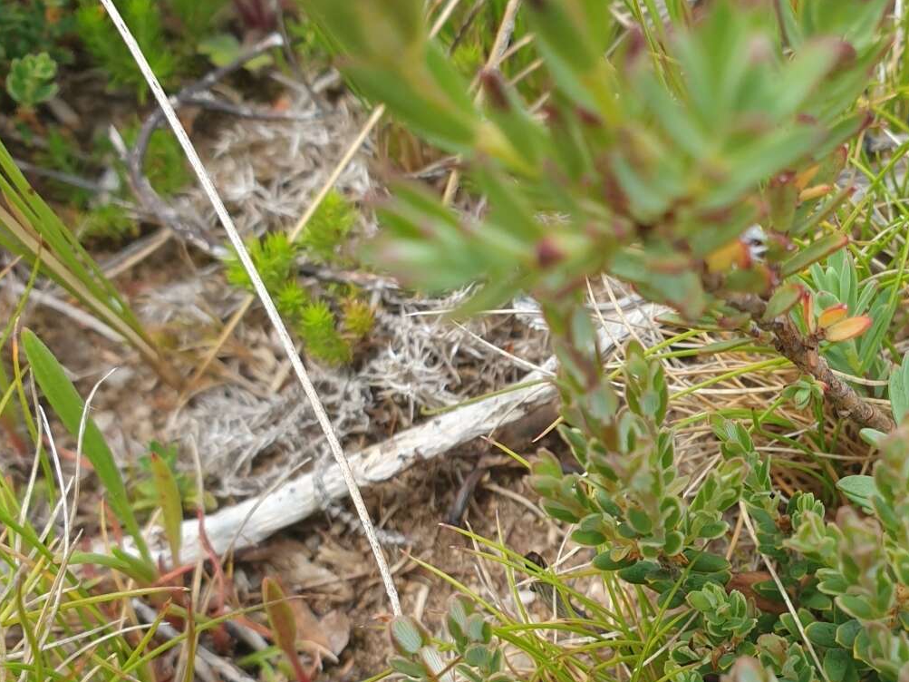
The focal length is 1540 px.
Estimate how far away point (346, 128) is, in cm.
31.0
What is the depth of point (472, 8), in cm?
30.0
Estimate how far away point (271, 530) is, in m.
0.28
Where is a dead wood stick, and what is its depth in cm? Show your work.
Location: (390, 455)
Edge pixels: (163, 552), (657, 326)
Span in the image = √((657 − 163)² + (552 − 326)²) = 543 px
Actual span ≈ 9.7 cm
Depth = focal length × actual span ÷ span in the image = 1540 × 9.7 ÷ 543 = 27.5 cm
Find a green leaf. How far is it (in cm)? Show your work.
Location: (83, 433)
Edge pixels: (26, 329), (150, 563)
Span in the image = √((150 − 26)² + (563 − 329)²) = 265 px
Actual span ≈ 4.5 cm
Depth = focal length × actual span ÷ span in the image = 1540 × 4.5 ÷ 265 = 26.2 cm
